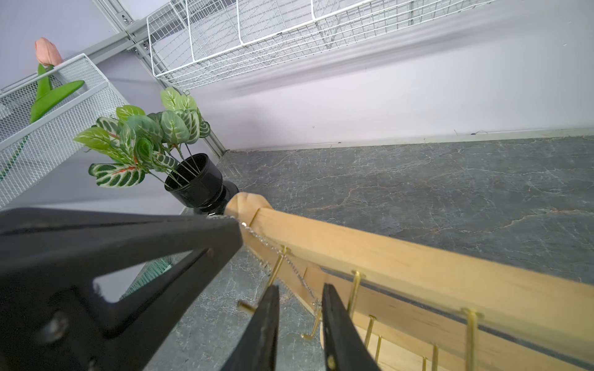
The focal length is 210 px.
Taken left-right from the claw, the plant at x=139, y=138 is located 24.4 cm to the left.
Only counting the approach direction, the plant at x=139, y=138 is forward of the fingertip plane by 24.3 cm.
